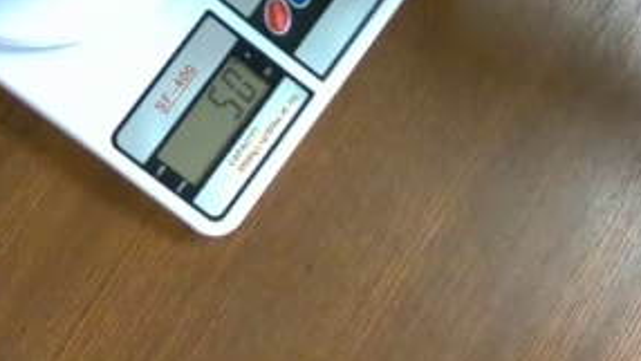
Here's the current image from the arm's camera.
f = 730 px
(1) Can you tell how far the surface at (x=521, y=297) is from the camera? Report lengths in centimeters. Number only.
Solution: 33.0
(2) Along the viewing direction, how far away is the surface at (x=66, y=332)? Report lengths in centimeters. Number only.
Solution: 28.7
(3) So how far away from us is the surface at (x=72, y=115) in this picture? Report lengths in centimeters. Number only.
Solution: 27.6
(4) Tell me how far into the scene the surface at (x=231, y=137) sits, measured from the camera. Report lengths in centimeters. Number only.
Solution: 29.4
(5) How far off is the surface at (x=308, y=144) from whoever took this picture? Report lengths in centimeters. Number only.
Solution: 31.8
